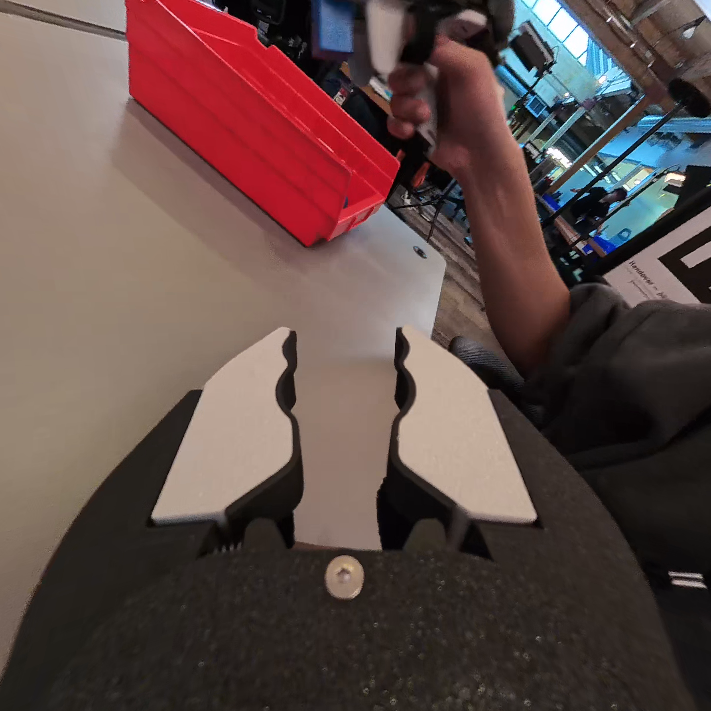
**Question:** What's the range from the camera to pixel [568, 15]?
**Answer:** Around 4709 mm.

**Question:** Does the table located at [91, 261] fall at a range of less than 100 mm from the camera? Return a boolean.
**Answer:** False

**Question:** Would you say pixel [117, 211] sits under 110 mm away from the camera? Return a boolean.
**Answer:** False

